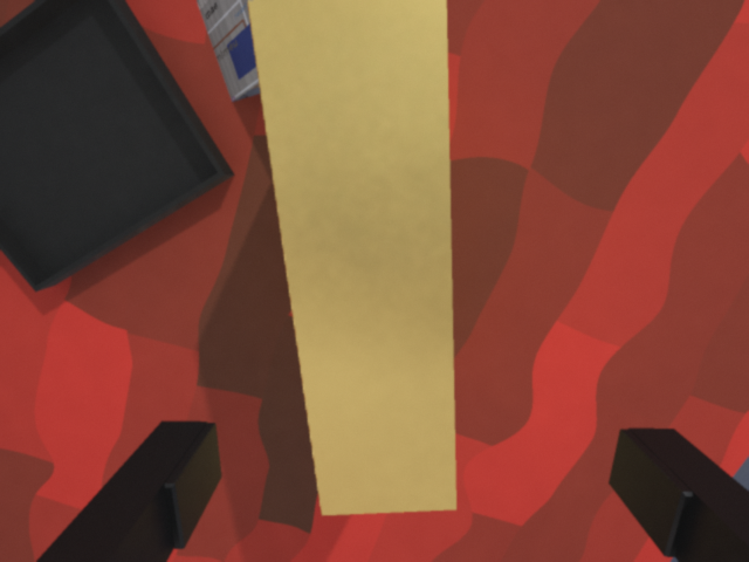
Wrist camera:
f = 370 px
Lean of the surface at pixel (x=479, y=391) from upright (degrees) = 90
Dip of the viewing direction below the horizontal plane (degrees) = 74
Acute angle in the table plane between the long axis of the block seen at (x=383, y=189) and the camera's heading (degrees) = 8
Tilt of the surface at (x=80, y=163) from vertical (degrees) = 90
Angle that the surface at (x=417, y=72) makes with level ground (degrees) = 0
